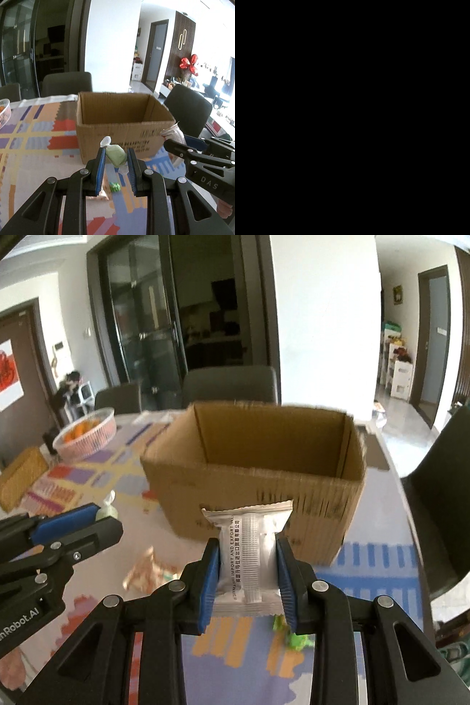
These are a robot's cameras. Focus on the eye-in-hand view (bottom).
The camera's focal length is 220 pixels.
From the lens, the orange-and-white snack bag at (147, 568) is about 243 mm away.
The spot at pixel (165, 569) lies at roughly 246 mm from the camera.
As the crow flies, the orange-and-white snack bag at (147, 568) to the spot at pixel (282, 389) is 1312 mm.
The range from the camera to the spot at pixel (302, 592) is 67 mm.
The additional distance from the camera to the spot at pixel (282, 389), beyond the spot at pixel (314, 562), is 1068 mm.
